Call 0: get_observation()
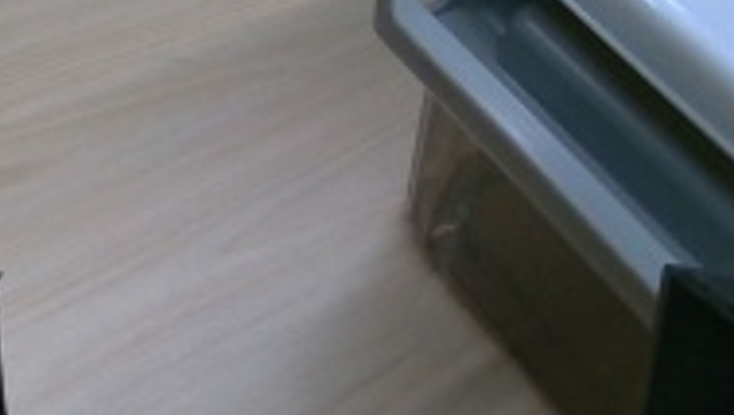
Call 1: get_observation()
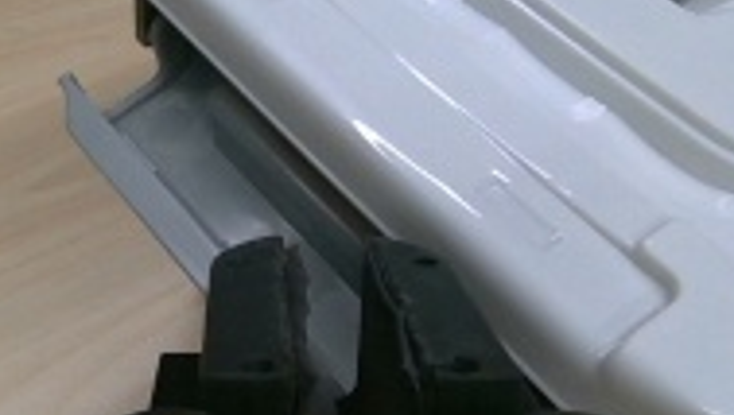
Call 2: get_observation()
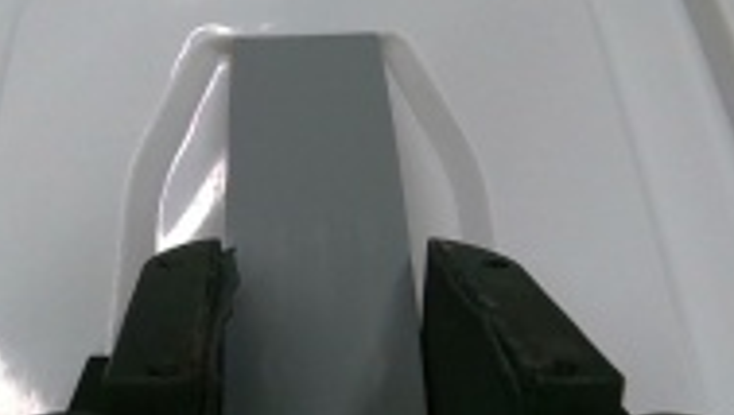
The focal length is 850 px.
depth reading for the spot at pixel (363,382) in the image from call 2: 4 inches
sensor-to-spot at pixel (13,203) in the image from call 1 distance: 10 inches
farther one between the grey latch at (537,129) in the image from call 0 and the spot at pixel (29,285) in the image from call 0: The spot at pixel (29,285) in the image from call 0
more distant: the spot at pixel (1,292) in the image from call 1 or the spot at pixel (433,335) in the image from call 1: The spot at pixel (1,292) in the image from call 1
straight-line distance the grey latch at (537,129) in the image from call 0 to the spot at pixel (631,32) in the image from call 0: 1 inch
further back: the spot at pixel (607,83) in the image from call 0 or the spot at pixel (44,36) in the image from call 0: The spot at pixel (44,36) in the image from call 0
